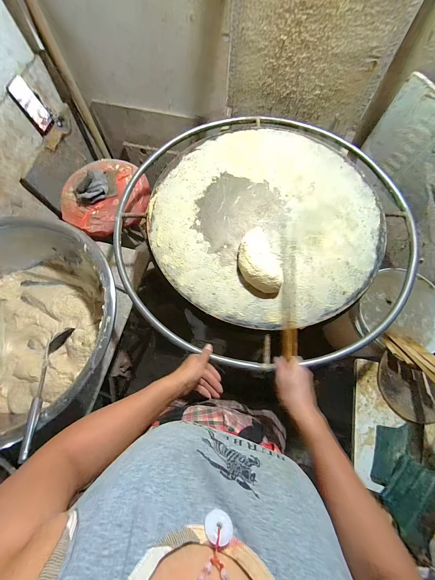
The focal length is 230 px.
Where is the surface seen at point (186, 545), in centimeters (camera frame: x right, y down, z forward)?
(-2.4, 20.0, 18.3)

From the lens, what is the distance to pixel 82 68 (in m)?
0.914

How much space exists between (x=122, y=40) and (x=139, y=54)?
6.2 centimetres

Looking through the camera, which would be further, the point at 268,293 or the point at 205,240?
the point at 205,240

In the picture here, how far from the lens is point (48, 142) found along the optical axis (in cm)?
92.0

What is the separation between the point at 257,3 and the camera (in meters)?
0.646

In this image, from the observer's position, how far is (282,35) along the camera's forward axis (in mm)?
697

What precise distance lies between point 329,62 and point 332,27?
8.1cm

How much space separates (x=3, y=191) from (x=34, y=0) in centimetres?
60.9

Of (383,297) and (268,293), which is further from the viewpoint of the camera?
(383,297)

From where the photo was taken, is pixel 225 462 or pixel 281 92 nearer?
pixel 225 462

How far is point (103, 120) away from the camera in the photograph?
1070 mm

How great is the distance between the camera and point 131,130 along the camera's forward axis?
1.085 metres

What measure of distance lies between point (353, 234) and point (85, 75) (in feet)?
3.860

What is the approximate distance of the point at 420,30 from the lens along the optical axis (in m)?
0.626

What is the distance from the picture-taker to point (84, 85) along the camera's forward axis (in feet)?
3.159

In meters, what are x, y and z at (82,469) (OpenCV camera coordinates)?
(-0.181, 0.241, 0.313)

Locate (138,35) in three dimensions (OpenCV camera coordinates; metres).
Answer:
(-0.270, -0.869, 0.801)

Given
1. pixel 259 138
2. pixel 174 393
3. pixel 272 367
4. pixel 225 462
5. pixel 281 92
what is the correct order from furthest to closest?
pixel 281 92
pixel 259 138
pixel 272 367
pixel 174 393
pixel 225 462

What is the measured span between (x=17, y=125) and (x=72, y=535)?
3.845ft

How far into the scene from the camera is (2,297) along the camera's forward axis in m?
0.774

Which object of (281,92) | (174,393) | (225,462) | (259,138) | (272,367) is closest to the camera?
(225,462)

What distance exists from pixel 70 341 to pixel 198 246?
502 millimetres
